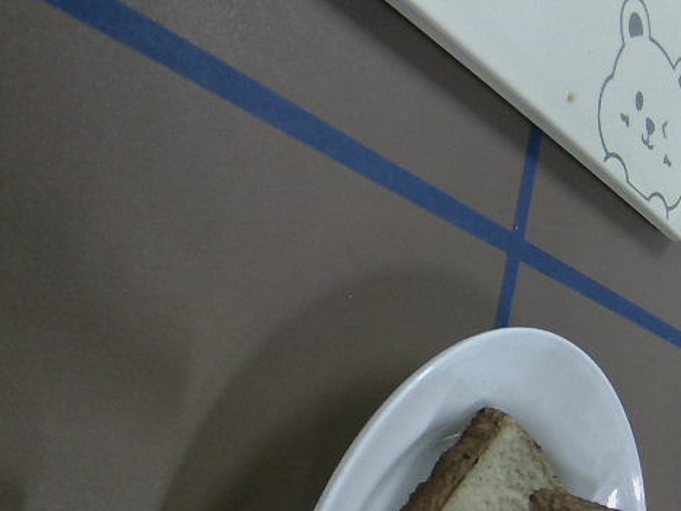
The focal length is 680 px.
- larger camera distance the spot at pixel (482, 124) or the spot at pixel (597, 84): The spot at pixel (597, 84).
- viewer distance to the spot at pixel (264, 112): 20.5 cm.
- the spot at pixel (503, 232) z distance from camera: 29.4 cm.
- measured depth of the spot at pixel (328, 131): 22.4 cm.
